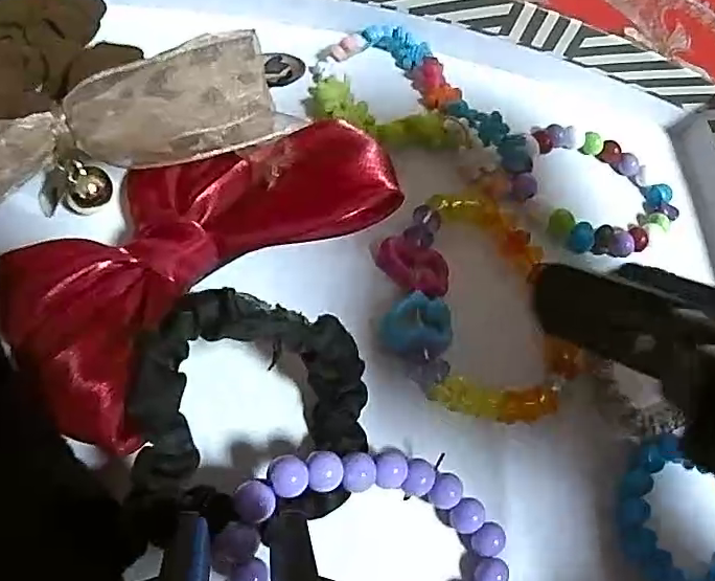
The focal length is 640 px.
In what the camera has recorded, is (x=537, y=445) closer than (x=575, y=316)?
No

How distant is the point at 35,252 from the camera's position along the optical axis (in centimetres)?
14.9

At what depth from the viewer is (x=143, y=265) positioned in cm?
15.0

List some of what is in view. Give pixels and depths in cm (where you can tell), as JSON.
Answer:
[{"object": "purple bead bracelet", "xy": [410, 482]}, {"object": "striped-rim white tray", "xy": [452, 0], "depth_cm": 22.3}]

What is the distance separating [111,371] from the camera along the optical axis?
134 mm

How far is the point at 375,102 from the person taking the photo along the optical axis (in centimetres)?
22.4

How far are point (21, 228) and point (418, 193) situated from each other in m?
0.124

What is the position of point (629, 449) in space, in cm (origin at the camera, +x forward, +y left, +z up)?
(19.1, -9.0, -4.8)

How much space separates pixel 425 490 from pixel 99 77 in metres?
0.137

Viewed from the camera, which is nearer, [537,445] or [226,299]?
[226,299]

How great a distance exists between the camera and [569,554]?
0.169m

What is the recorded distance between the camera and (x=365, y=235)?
0.642ft

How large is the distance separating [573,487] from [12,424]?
0.153 meters

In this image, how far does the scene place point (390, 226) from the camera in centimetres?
19.9

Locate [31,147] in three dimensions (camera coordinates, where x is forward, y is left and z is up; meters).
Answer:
(0.153, 0.085, 0.040)

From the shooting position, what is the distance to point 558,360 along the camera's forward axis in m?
0.193

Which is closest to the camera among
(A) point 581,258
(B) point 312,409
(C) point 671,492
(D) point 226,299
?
(D) point 226,299

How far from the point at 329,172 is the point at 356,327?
45 millimetres
